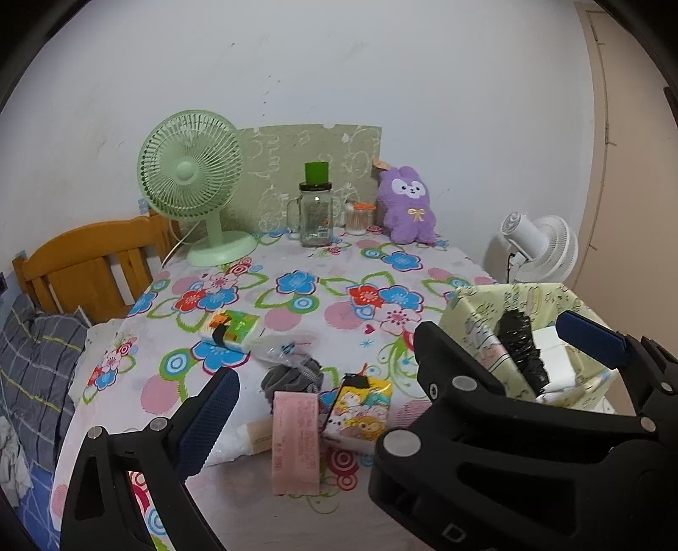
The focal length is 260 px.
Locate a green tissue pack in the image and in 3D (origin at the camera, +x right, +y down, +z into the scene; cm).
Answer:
(235, 325), at (-13.3, 3.7, 30.7)

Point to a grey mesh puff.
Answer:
(293, 377)

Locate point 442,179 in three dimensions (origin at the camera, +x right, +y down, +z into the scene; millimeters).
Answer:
(299, -347, 680)

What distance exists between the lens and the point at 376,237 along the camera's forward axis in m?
0.635

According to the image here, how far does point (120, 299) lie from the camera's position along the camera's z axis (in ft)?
2.130

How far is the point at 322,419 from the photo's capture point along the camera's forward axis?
0.230m

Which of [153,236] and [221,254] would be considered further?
[153,236]

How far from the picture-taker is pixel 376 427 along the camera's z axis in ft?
0.645

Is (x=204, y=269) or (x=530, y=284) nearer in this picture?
(x=530, y=284)

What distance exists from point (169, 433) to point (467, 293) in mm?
263

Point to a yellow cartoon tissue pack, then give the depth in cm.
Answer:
(360, 413), 20.8 cm

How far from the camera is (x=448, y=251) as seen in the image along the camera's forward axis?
1.881ft

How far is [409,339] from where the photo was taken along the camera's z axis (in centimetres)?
32.8

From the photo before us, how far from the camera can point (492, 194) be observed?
2.386 feet

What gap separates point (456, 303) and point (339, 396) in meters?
0.141

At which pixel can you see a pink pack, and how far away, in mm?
[295,441], 190 mm

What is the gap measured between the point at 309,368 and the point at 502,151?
0.886 metres

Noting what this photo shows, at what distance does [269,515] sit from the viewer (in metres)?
0.147

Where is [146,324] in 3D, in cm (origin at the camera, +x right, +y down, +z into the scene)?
(-31.5, 4.4, 33.5)

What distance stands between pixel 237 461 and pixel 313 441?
2.98 inches

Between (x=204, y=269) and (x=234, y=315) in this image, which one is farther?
(x=204, y=269)
